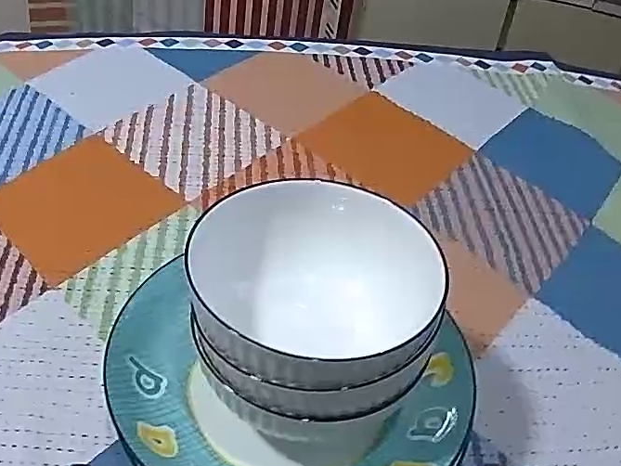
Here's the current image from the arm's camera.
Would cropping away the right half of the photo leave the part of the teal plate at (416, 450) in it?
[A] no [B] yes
A
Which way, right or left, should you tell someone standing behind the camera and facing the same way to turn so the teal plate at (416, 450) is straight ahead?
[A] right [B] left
A
